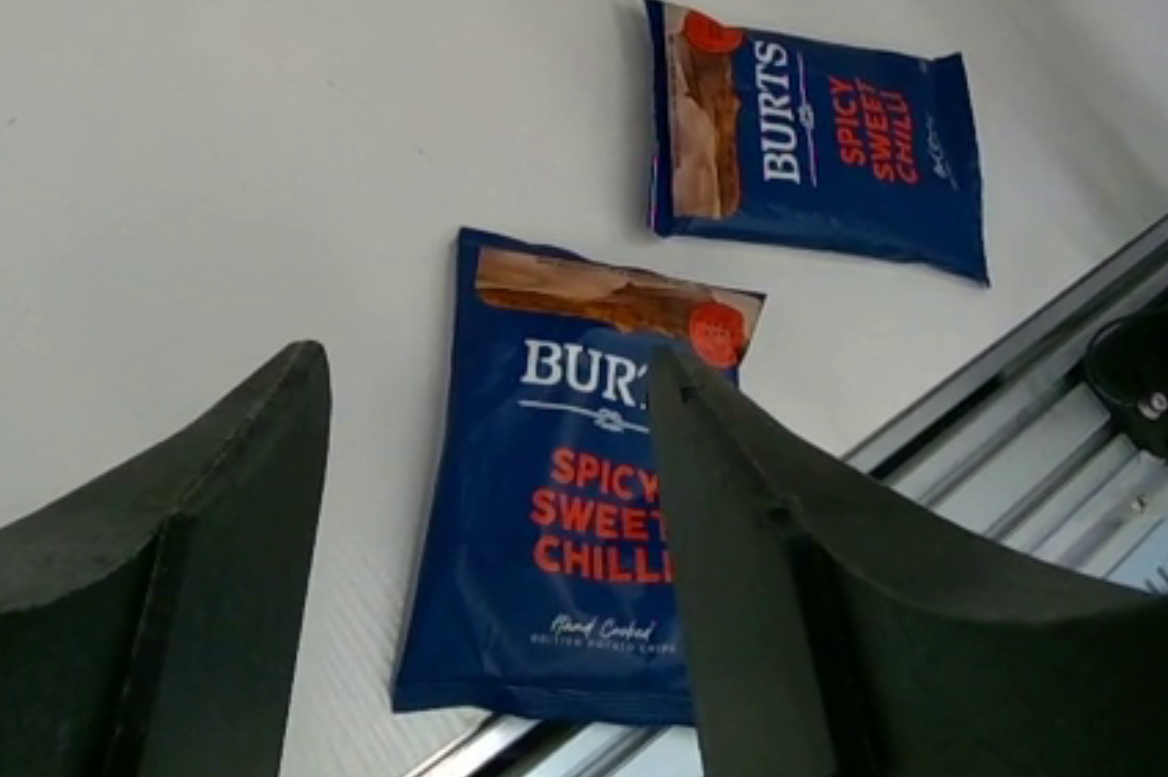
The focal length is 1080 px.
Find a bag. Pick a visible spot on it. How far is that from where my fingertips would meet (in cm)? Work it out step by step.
Where the fingertips would meet: at (496, 371), depth ≈ 14.9 cm
Bag: at (545, 599), depth ≈ 38.7 cm
Forward = object depth - fingertip depth = 38.7 - 14.9 = 23.8 cm
Right of the fingertips ≈ 1.5 cm
Down from the fingertips ≈ 11.4 cm
Straight-line distance = √(forward² + right² + down²) = √(23.8² + 1.5² + 11.4²) = 26.4 cm
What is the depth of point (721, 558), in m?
0.104
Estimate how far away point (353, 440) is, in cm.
41.8
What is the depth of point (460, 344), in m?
0.433
